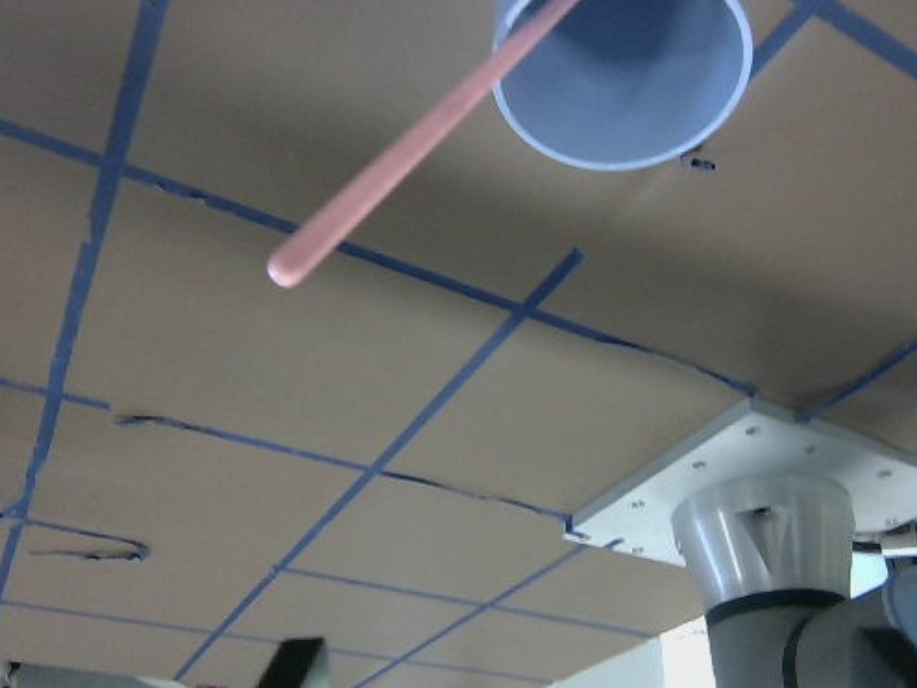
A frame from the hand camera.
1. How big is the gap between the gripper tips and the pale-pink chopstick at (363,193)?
10.9 centimeters
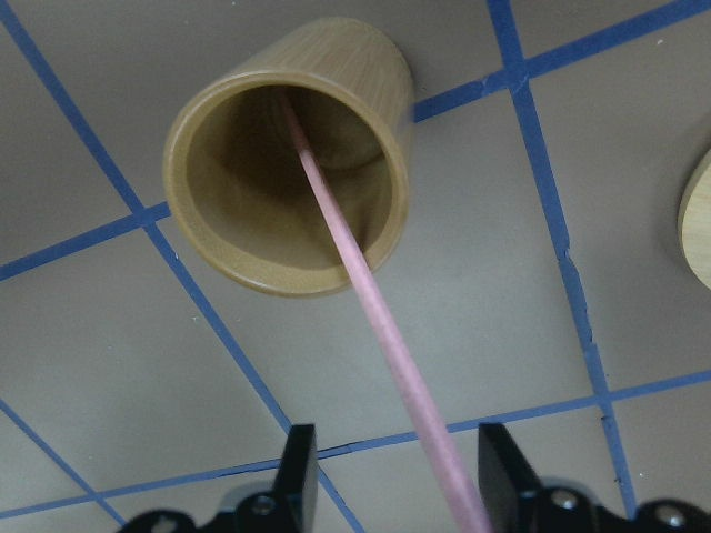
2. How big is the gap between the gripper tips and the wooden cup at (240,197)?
12.0 centimeters
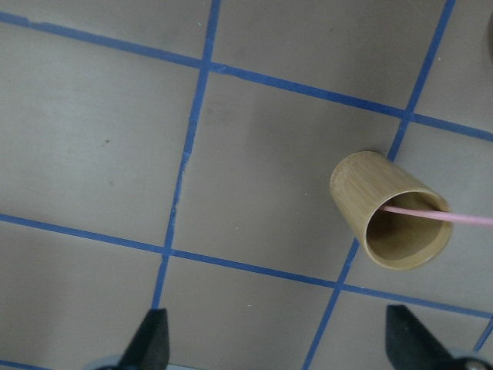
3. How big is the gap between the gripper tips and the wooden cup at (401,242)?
24.6 centimeters
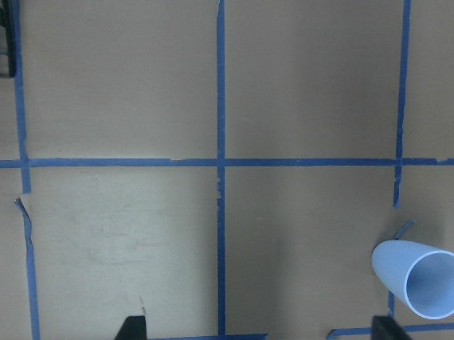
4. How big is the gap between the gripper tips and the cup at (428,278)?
38.8 centimeters
